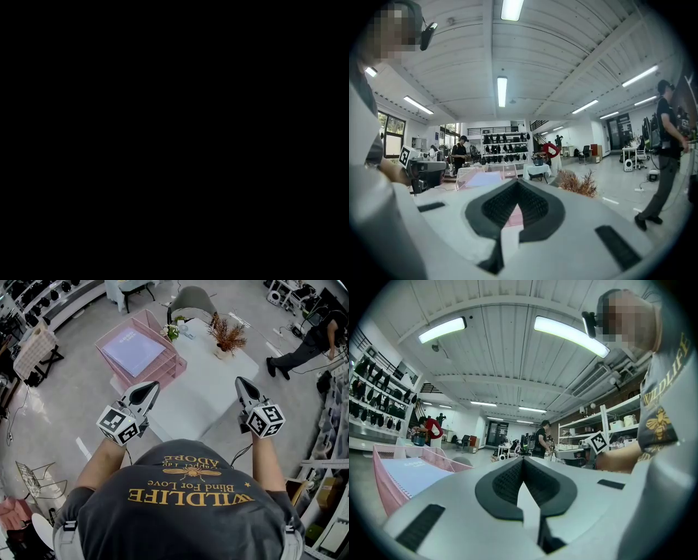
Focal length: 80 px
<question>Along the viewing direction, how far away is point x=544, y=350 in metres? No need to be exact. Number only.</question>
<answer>1.4</answer>
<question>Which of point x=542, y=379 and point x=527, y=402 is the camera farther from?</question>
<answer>point x=527, y=402</answer>
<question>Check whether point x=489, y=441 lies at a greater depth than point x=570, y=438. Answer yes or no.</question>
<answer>Yes.</answer>
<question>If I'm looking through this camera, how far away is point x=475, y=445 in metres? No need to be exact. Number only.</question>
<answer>4.7</answer>
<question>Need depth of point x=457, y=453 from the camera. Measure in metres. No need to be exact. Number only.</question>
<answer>3.5</answer>
